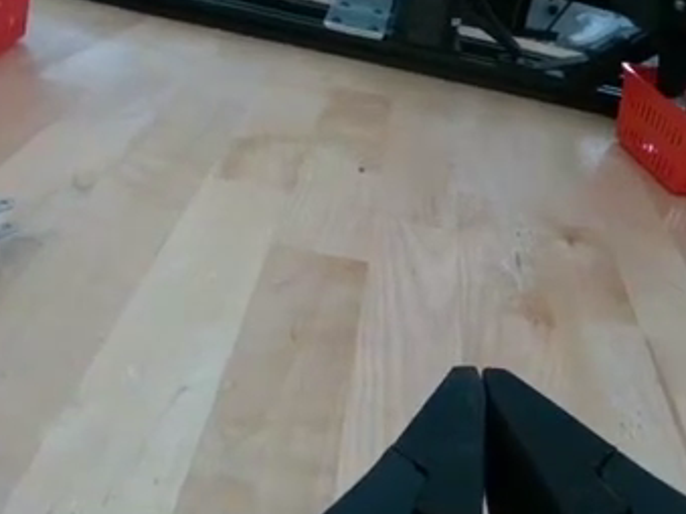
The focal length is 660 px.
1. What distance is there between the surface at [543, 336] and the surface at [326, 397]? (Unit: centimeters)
11.0 centimeters
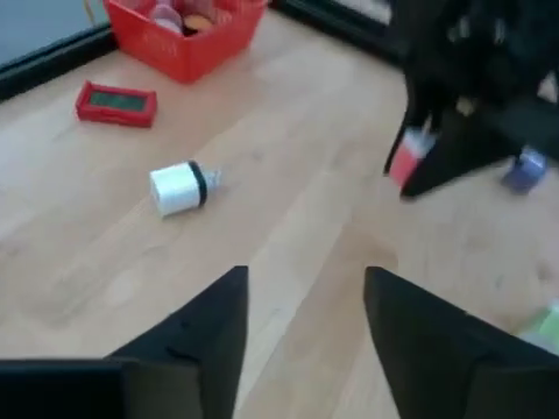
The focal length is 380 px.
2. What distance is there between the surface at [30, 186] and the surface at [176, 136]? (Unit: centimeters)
11.9 centimeters
